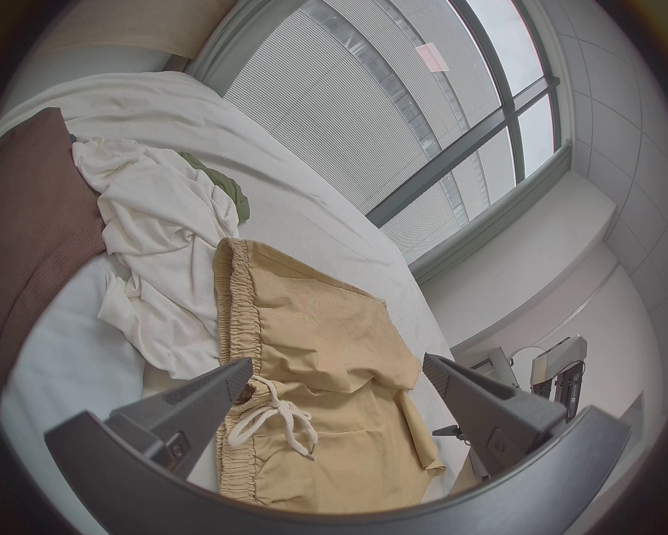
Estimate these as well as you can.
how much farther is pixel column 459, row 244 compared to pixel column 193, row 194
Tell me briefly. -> 147.0cm behind.
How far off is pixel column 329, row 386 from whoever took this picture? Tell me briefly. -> Maybe 18.9cm.
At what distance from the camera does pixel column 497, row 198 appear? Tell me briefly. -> Approximately 141.3cm.
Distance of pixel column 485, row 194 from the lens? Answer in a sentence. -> I'd estimate 137.4cm.
